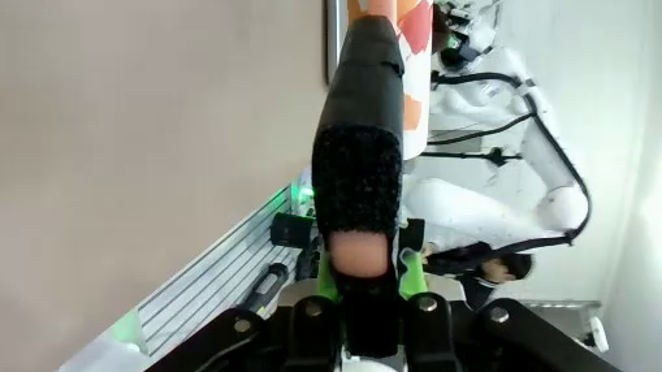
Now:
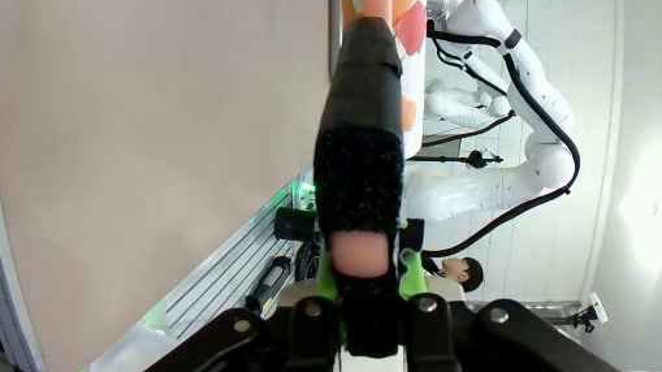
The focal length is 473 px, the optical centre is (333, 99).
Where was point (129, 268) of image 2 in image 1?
[62, 303]
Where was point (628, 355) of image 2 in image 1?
[645, 359]
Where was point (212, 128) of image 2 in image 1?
[163, 152]
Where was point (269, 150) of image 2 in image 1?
[242, 167]
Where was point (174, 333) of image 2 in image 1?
[151, 347]
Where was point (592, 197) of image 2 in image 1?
[615, 196]
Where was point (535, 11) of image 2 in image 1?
[560, 3]
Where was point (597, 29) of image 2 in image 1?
[624, 22]
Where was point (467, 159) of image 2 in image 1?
[488, 156]
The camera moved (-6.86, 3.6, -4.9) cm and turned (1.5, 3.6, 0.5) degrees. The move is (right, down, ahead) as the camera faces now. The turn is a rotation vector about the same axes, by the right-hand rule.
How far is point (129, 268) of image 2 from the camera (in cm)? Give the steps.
In image 1: (62, 303)
Lens distortion: too large to triangulate
Depth ~ 33.9 cm
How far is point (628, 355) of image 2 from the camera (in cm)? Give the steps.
In image 1: (645, 359)
Lens distortion: too large to triangulate
Depth ~ 272.7 cm
